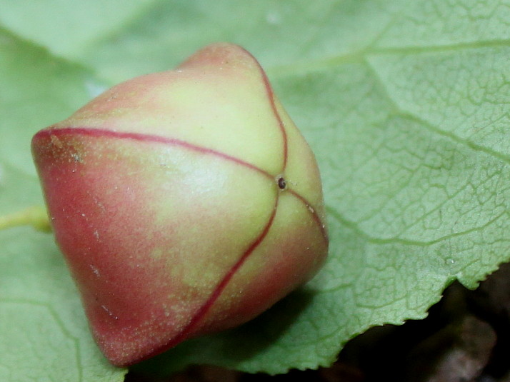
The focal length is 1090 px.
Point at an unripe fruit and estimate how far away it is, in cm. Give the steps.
Location: (181, 203)
Opposite edges: (112, 360), (249, 55)
Size in the image = √((249 − 112)² + (360 − 55)²) = 334 px
Actual size ≈ 1.3 cm
Depth = focal length × actual size ÷ size in the image = 1090 × 1.3 ÷ 334 = 4.2 cm
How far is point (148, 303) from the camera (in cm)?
4.2
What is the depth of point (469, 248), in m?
0.045
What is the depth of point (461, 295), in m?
0.049
